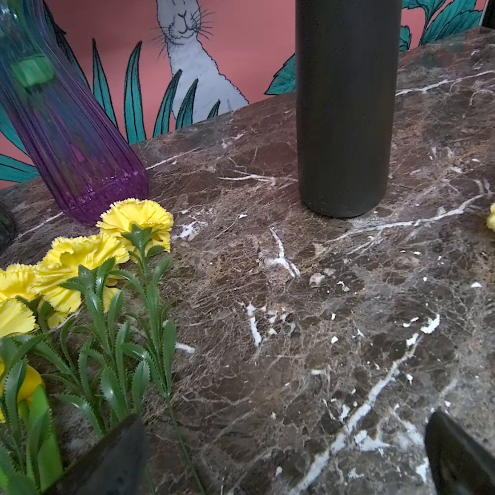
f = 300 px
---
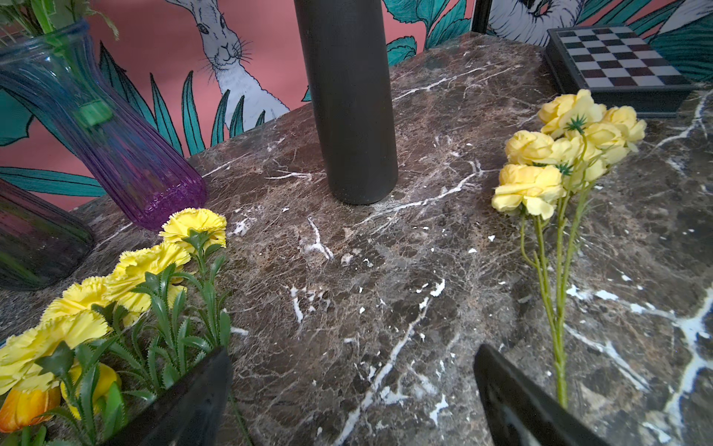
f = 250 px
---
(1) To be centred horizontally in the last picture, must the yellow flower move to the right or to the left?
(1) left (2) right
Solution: (1) left
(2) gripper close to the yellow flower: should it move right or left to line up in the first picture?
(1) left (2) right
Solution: (1) left
